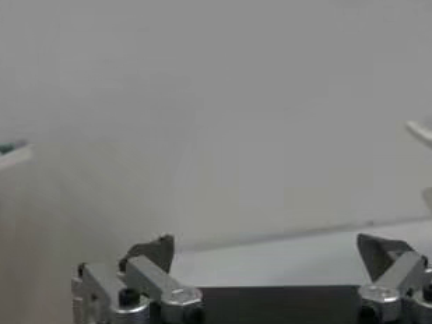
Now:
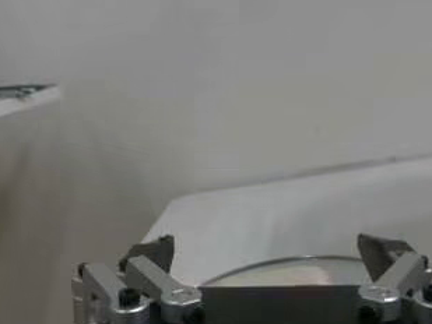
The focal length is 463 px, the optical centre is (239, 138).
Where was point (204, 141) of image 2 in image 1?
[179, 202]
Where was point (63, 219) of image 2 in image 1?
[30, 280]
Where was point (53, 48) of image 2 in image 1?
[27, 103]
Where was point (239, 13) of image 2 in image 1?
[216, 74]
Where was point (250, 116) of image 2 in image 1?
[226, 177]
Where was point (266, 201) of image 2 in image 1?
[239, 268]
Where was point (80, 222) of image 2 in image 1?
[47, 283]
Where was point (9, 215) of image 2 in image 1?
out of view
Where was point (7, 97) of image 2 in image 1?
out of view
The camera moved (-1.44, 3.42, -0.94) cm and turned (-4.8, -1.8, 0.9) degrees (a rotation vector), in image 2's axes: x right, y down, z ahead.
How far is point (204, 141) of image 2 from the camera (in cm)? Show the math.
Same point in image 1: (179, 202)
Lens distortion: small
Without the rotation = (179, 202) rotated by (4.8, 1.8, -0.9) degrees = (195, 163)
Parallax in y = 163 - 141 = 22 px
Pixels from centre = 163 - 138 = 25 px
Depth = (focal length * move down - pixels from centre * move ahead) / parallax = (463 * 3.42 - 25 * (-0.94)) / 22 = (1583.46 - (-23.5)) / 22 = 1606.96 / 22 = 73.0 cm
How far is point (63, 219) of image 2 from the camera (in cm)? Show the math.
Same point in image 1: (30, 280)
Lens distortion: small
Without the rotation = (30, 280) rotated by (4.8, 1.8, -0.9) degrees = (53, 240)
Parallax in y = 240 - 219 = 21 px
Pixels from centre = 240 - 138 = 102 px
Depth = (focal length * move down - pixels from centre * move ahead) / parallax = (463 * 3.42 - 102 * (-0.94)) / 21 = (1583.46 - (-95.88)) / 21 = 1679.34 / 21 = 80.0 cm
